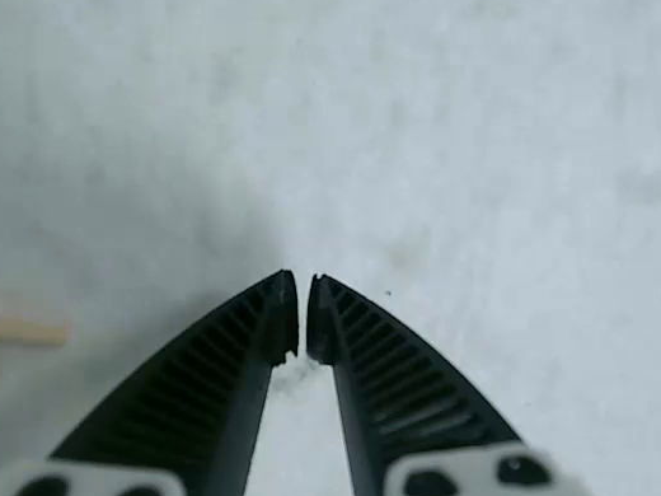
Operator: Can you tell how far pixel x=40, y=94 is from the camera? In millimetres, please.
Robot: 117
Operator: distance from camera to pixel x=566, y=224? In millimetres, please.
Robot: 159
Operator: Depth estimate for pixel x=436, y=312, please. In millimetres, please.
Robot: 148
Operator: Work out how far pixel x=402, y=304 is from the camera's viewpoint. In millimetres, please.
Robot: 145
